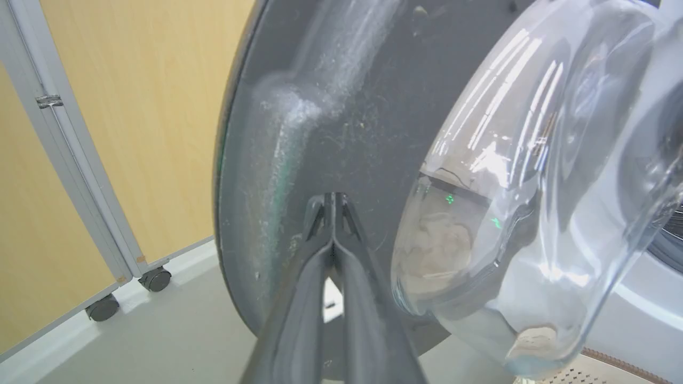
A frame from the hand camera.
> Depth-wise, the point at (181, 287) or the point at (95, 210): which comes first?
The point at (95, 210)
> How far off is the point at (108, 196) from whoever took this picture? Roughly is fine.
Approximately 580 mm
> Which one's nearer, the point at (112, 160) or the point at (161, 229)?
The point at (112, 160)
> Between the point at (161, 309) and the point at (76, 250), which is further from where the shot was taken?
The point at (161, 309)
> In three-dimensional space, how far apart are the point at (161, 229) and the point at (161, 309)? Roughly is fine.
Approximately 215 mm
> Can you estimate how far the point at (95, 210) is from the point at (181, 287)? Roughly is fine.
Approximately 317 mm
